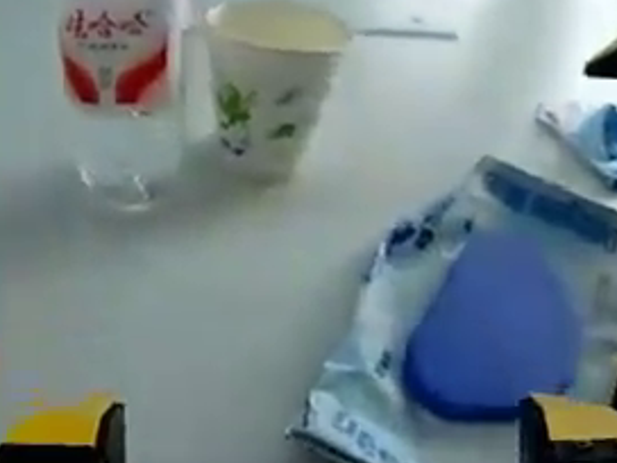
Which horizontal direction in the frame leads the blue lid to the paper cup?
left

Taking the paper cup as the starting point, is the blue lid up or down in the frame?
down

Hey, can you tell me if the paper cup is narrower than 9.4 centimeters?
yes

